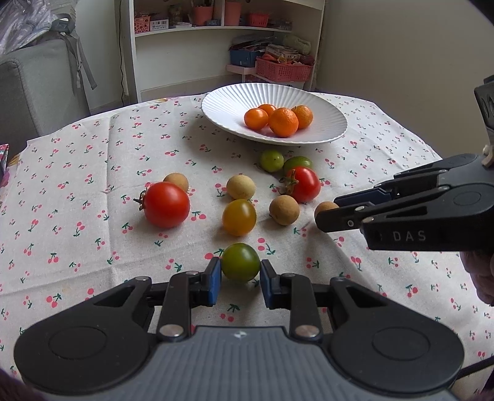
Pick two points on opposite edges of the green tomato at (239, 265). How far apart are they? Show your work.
Actual span ≈ 2.6 cm
Edges: (237, 281), (244, 243)
Apparent span = √((244 - 237)² + (281 - 243)²) = 39 px
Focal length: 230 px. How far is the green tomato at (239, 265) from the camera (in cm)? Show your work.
Depth = focal length × actual span / apparent span = 230 × 2.6 / 39 = 15.3 cm
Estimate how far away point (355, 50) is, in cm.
88.3
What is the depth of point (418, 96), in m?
0.731
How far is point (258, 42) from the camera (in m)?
1.070
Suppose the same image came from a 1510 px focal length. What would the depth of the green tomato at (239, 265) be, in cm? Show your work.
Depth = focal length × actual span / apparent span = 1510 × 2.6 / 39 = 100.7 cm
